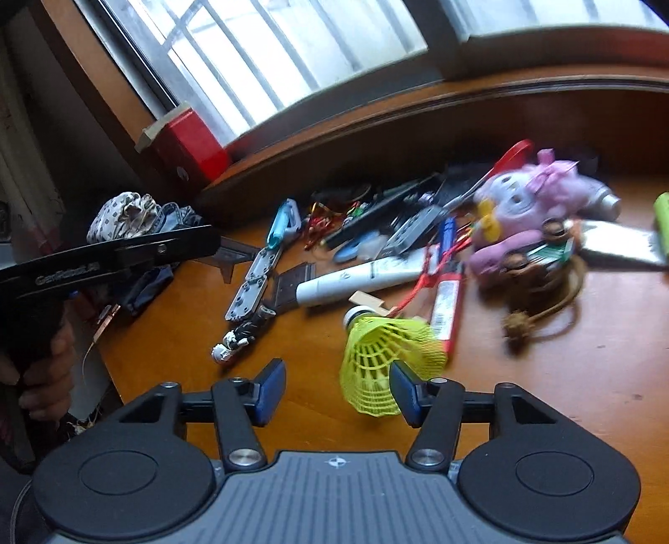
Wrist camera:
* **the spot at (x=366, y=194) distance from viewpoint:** 385 mm
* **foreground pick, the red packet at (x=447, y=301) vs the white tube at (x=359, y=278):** The red packet
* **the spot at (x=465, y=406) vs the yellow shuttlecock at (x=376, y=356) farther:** The yellow shuttlecock at (x=376, y=356)
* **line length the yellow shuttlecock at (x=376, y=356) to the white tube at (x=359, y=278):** 102 mm
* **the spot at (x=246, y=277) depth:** 405 mm
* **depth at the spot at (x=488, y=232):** 220 mm
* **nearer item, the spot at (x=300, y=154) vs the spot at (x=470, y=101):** The spot at (x=470, y=101)
